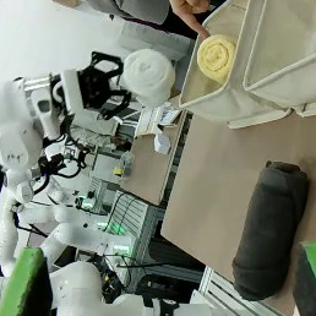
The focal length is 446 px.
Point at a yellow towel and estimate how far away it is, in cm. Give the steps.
Position in the image: (216, 57)
Edge pixels: (208, 77), (222, 36)
Apparent span = √((222 − 208)² + (77 − 36)²) = 43 px
Real span ≈ 7.8 cm
Depth = focal length × real span / apparent span = 446 × 7.8 / 43 = 80.9 cm
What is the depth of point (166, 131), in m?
2.18
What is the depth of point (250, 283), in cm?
61.9
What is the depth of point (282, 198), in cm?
62.9
